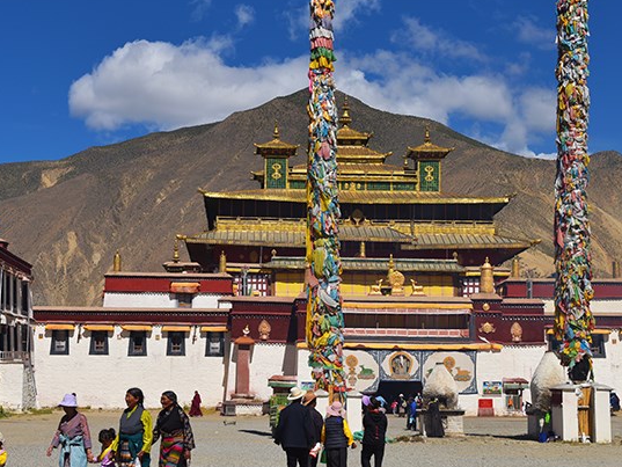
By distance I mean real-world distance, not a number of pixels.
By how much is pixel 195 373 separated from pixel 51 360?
6258 mm

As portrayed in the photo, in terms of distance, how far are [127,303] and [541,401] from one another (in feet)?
103

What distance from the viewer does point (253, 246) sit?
59.7 metres

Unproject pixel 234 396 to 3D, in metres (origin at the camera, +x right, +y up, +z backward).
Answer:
(-3.12, -6.67, -46.11)

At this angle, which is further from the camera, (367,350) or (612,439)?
(367,350)

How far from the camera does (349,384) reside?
44.7m

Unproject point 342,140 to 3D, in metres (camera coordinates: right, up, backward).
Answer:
(2.00, 5.92, -72.17)

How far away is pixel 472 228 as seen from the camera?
62.8 meters

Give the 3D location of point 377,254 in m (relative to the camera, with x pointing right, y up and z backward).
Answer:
(3.52, -1.11, -60.13)

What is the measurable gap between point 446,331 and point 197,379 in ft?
35.3

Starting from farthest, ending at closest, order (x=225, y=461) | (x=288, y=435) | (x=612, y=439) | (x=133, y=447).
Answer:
(x=612, y=439), (x=225, y=461), (x=288, y=435), (x=133, y=447)

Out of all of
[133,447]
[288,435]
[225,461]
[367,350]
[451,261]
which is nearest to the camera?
[133,447]

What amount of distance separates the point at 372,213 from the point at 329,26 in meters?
33.9

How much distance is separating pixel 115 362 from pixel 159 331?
89.4 inches

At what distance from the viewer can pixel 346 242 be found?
6007 cm

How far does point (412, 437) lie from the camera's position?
29766 millimetres

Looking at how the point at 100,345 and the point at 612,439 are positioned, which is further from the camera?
the point at 100,345

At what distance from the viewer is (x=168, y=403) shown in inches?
559

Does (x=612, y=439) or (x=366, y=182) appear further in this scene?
(x=366, y=182)

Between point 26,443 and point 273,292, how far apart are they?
30003 mm

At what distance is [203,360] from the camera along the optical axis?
48362 millimetres

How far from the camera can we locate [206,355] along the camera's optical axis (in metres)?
48.4

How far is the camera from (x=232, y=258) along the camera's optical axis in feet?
198
